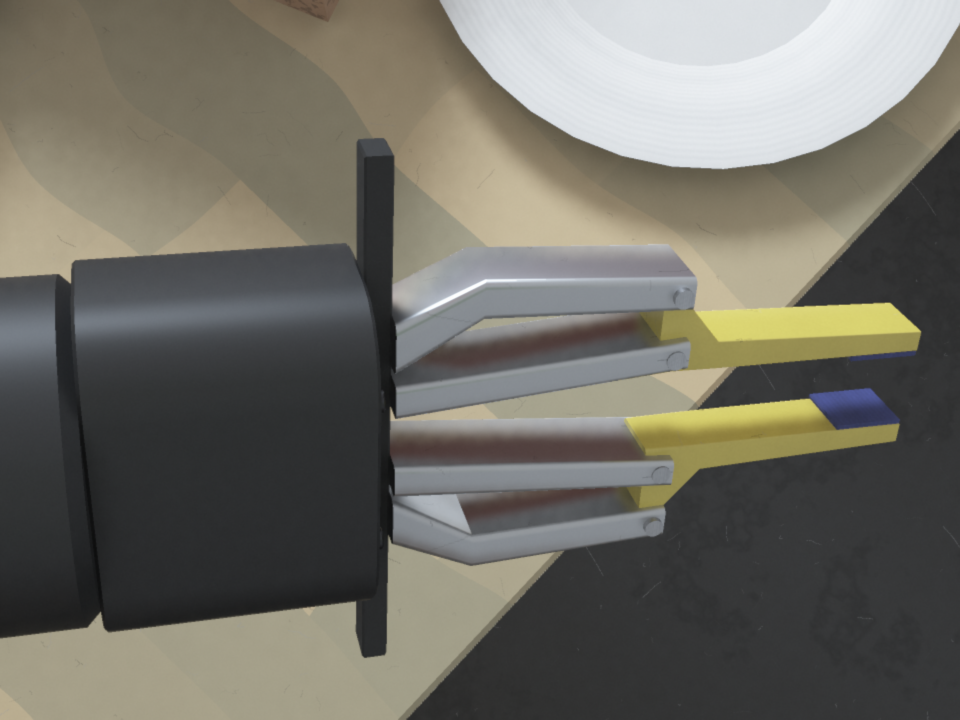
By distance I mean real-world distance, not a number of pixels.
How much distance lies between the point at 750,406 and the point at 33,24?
37.2 centimetres

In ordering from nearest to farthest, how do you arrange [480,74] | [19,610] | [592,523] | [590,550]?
[19,610], [592,523], [480,74], [590,550]

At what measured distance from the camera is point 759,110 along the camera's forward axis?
1.789 ft

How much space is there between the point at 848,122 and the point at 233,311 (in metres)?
0.35

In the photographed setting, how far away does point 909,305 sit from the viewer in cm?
118.9

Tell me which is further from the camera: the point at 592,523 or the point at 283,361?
the point at 592,523

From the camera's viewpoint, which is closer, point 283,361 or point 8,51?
point 283,361

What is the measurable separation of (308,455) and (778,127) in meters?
0.33

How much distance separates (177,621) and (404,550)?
235mm

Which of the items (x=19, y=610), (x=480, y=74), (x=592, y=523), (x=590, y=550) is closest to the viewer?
(x=19, y=610)

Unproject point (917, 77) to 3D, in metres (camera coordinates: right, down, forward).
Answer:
(0.174, -0.112, 0.544)

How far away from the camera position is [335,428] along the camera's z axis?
0.872ft

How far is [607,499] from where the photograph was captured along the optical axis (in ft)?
1.06

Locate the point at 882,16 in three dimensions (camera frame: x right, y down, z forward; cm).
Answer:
(16.4, -14.0, 55.6)

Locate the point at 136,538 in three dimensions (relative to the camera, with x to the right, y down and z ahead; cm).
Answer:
(-6.7, 3.5, 26.7)

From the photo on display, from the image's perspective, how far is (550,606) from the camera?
44.39 inches

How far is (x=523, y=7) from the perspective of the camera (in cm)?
55.6

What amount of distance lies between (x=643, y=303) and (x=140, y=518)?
0.366ft

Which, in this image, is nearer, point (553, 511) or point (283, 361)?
point (283, 361)

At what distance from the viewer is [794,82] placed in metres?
0.55

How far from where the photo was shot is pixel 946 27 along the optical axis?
0.55 m

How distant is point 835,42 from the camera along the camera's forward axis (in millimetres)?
556

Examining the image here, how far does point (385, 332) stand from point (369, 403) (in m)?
0.02
